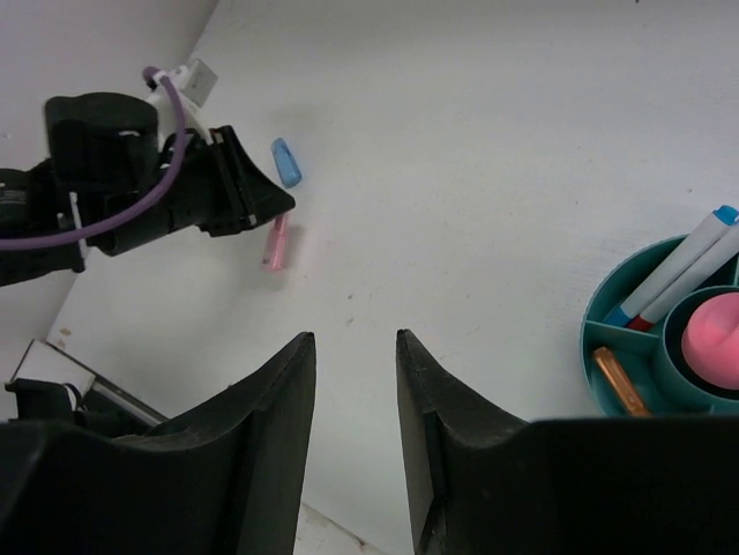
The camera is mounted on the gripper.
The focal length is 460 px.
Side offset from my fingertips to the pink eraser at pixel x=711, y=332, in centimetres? About 16.5 centimetres right.
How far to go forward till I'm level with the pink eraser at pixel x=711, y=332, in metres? Roughly 0.035 metres ahead of the tips.
